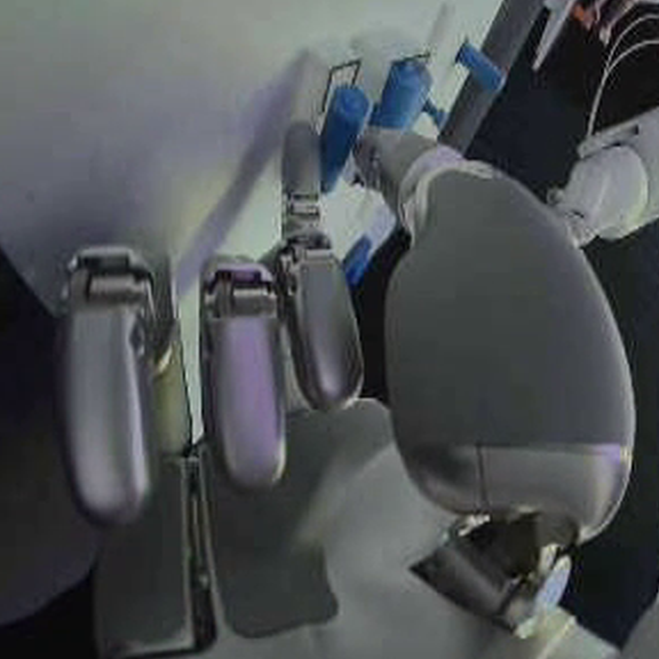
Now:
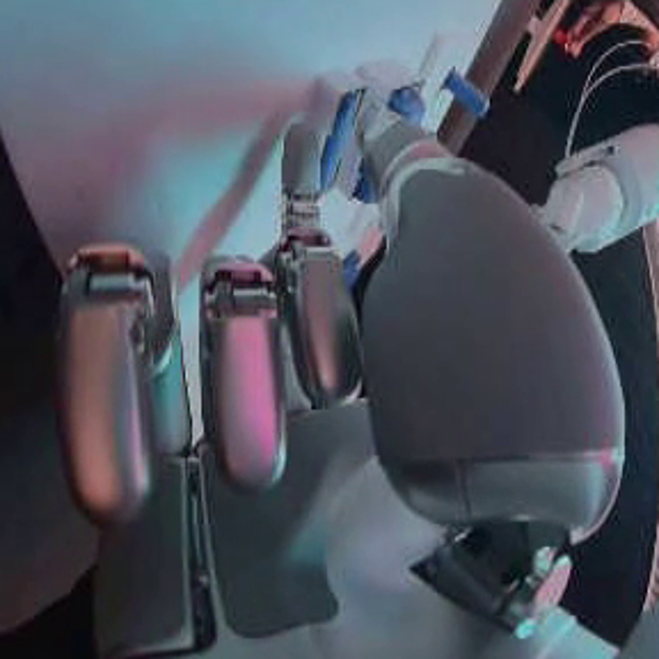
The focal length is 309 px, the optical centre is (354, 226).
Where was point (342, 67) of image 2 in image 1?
[333, 37]
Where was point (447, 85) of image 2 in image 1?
[460, 60]
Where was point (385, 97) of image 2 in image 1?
[384, 70]
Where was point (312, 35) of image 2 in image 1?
[292, 0]
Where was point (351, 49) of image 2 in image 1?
[343, 16]
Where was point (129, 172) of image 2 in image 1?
[85, 169]
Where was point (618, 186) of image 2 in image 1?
[644, 168]
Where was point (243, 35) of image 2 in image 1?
[205, 4]
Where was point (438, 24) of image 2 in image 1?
out of view
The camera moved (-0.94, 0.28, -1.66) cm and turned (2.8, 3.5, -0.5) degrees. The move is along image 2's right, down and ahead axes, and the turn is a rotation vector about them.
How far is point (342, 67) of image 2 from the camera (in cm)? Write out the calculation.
Match in image 1: (333, 37)
Lens distortion: too large to triangulate
Estimated depth ≈ 13.8 cm
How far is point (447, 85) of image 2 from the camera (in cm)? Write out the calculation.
Match in image 1: (460, 60)
Lens distortion: too large to triangulate
Estimated depth ≈ 25.6 cm
